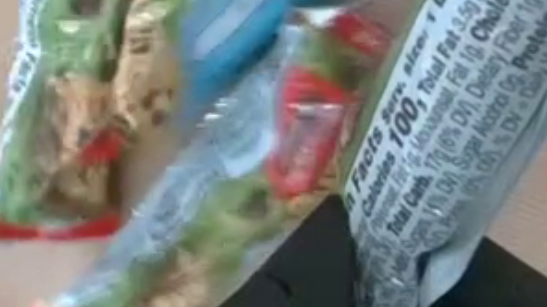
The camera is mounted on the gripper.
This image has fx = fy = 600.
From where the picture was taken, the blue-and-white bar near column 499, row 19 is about 7 cm away.
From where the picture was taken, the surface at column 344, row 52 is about 12 cm away.
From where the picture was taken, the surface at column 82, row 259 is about 20 cm away.
